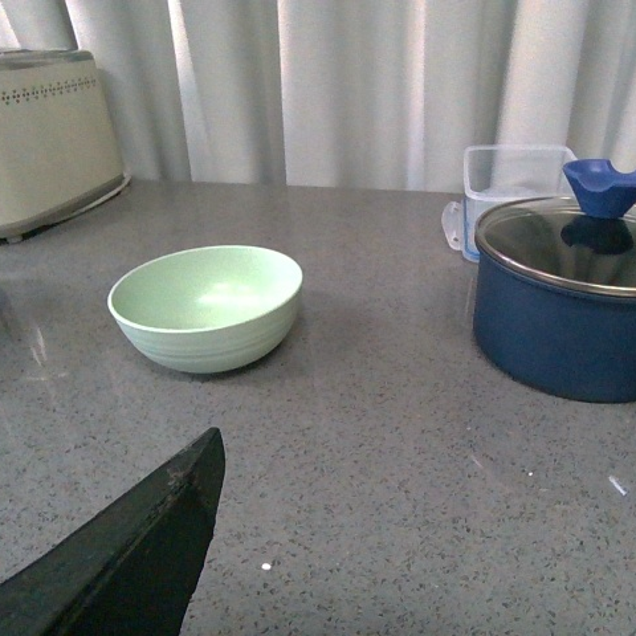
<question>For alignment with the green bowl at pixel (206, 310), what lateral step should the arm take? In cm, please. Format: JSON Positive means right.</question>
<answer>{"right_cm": -16.0}</answer>
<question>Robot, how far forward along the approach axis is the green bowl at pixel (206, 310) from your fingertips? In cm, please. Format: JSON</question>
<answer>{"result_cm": 30.9}</answer>
